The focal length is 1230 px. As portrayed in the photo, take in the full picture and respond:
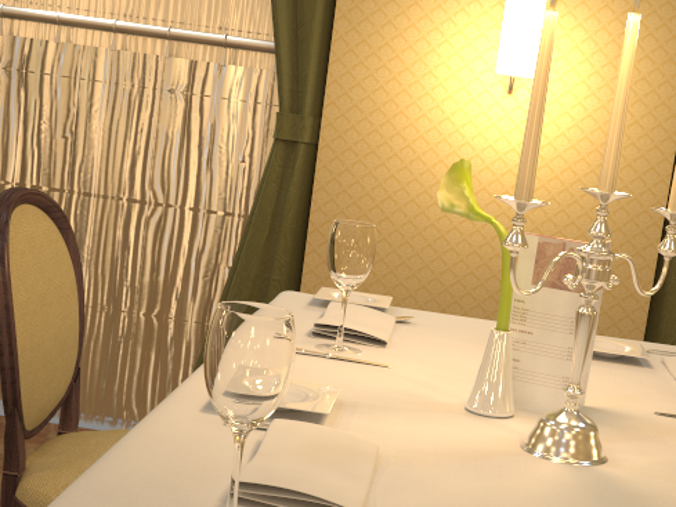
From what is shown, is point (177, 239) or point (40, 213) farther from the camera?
point (177, 239)

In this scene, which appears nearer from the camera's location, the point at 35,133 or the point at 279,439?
the point at 279,439

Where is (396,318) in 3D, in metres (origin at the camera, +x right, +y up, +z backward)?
(0.12, -0.14, -2.55)

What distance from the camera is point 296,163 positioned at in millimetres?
3838

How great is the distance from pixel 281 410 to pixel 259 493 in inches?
16.5

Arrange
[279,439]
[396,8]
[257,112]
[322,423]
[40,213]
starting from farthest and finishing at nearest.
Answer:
[257,112], [396,8], [40,213], [322,423], [279,439]

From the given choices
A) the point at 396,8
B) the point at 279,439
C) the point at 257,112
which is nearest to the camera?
the point at 279,439

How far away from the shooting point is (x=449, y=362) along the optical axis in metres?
2.19

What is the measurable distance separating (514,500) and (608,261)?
0.38m

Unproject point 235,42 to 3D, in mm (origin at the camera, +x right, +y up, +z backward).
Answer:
(-326, 675, -3965)

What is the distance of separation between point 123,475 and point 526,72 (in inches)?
91.4

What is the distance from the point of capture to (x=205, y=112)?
13.2 feet

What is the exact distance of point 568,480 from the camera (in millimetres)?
1544

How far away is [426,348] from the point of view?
2.29m

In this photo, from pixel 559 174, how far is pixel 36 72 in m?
1.73

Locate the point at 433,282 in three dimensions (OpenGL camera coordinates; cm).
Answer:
(30, -9, -382)

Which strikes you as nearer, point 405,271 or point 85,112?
point 405,271

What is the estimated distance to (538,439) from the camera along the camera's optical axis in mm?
1648

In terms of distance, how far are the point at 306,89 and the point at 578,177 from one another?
88 cm

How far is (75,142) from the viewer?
4085 mm

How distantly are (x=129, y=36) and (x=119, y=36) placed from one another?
0.10 ft

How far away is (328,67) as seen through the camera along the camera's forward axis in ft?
12.4

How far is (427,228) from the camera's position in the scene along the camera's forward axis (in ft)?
12.5
